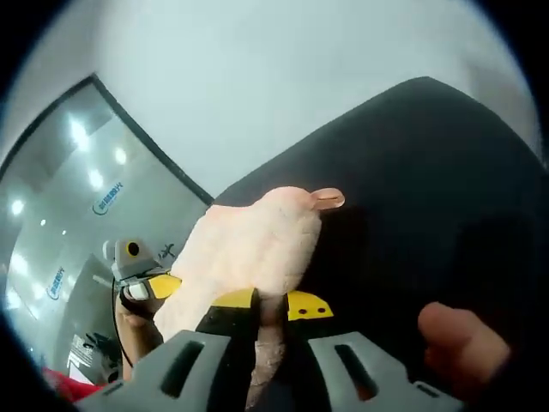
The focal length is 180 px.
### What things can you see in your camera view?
Pale cloth, gripper jaws, dark surface, a hand, glass panel, white wall

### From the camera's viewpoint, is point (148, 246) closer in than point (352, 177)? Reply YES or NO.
NO

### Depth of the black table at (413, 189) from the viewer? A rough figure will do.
~14 centimeters

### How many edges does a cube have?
A cube has twelve edges.

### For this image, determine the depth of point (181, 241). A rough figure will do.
~104 centimeters

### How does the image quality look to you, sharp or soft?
Soft and slightly blurry

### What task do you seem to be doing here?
Handling a pale cloth

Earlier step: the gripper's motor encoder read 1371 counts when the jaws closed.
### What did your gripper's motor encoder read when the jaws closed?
1371 counts

